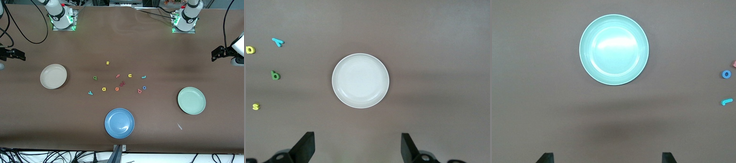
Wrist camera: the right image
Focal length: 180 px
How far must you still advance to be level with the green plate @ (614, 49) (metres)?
0.386 m
